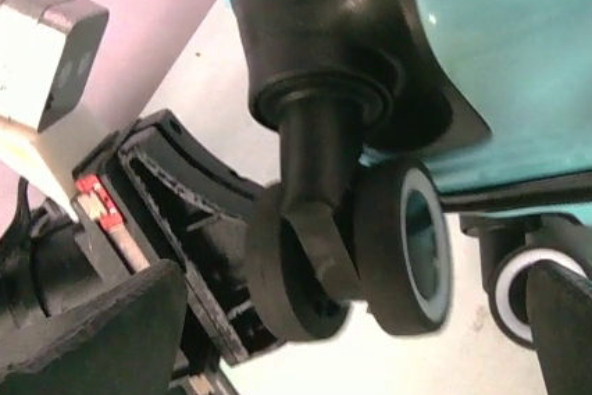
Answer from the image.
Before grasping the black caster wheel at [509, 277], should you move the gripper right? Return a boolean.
True
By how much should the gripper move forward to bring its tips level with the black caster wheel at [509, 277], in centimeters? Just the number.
8.1
